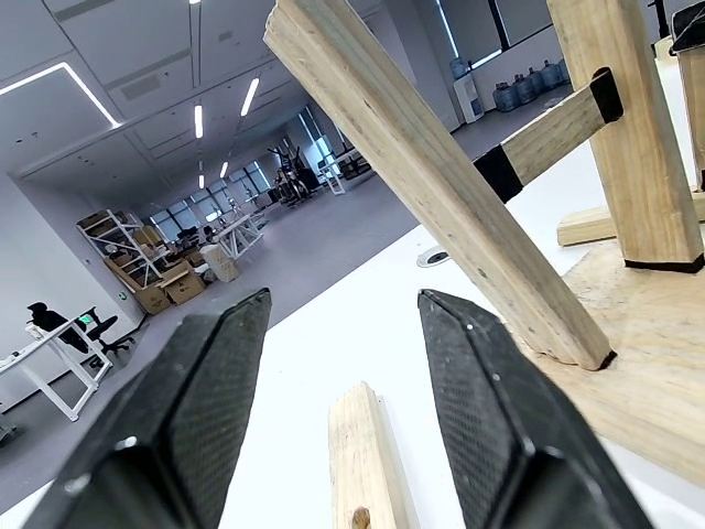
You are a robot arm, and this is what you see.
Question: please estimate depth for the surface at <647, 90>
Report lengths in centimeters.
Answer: 17.4

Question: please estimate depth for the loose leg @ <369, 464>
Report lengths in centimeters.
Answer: 18.9

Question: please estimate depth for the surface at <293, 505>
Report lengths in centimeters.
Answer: 21.5

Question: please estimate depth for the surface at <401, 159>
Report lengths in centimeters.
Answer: 13.8

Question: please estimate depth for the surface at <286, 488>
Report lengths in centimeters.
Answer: 22.9

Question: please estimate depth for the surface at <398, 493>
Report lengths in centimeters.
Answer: 17.8

